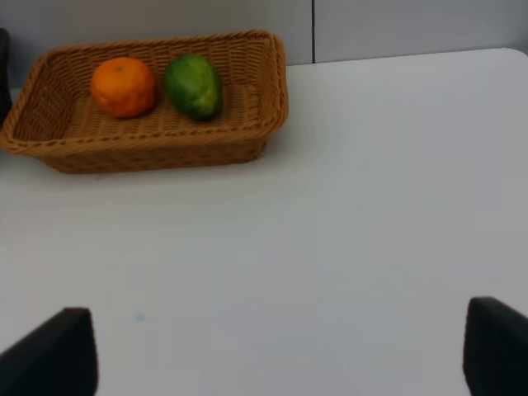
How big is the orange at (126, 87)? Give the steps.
Actual span: about 7.1 cm
Opposite edges: (91, 87), (154, 87)
Span in the image = 154 - 91 = 63 px
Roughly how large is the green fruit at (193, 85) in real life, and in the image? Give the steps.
Actual span: about 7.3 cm
Opposite edges: (193, 54), (193, 119)
Span in the image = 119 - 54 = 65 px
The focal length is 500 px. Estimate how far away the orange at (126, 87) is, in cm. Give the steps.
Depth = focal length * actual span / span in the image = 500 * 7.1 / 63 = 56.3 cm
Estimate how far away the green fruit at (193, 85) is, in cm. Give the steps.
Depth = focal length * actual span / span in the image = 500 * 7.3 / 65 = 56.2 cm
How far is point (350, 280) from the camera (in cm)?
43.7
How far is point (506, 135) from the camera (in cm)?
54.6
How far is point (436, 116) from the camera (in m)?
0.577
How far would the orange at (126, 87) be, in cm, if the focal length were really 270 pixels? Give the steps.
Depth = focal length * actual span / span in the image = 270 * 7.1 / 63 = 30.4 cm
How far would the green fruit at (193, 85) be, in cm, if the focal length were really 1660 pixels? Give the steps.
Depth = focal length * actual span / span in the image = 1660 * 7.3 / 65 = 186.4 cm
